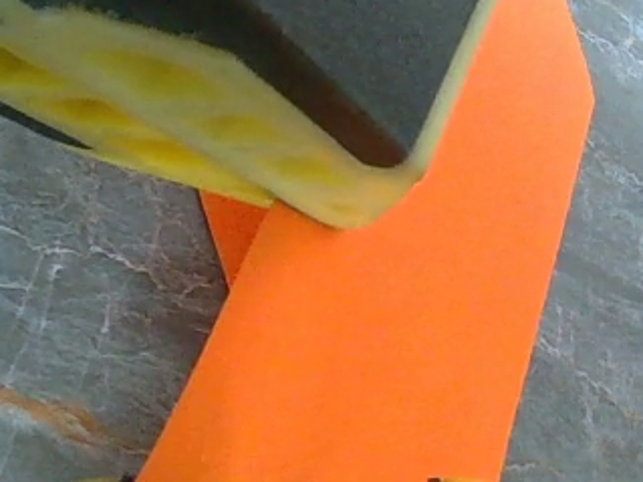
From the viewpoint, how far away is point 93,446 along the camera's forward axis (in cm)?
13.4

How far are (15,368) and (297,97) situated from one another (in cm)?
9.2

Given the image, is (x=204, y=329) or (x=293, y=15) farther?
(x=204, y=329)

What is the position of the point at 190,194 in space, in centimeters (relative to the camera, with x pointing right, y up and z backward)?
(-2.7, 1.0, -16.3)

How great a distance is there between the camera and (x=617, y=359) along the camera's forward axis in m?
0.20

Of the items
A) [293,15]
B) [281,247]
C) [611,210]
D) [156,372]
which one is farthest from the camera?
[611,210]

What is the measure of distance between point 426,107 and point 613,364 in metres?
0.15

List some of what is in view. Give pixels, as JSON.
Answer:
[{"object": "narrow orange strip", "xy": [375, 349]}]

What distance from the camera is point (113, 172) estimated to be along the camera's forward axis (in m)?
0.16

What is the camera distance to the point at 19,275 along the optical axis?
0.14 m

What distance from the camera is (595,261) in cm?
21.3

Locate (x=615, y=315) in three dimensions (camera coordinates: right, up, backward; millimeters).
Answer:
(76, -19, -208)

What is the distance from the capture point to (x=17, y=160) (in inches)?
5.81

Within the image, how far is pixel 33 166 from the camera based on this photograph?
0.15 meters

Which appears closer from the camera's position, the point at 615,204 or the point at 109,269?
the point at 109,269

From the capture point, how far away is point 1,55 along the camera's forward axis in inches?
2.79

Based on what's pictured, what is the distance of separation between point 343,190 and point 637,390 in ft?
0.47
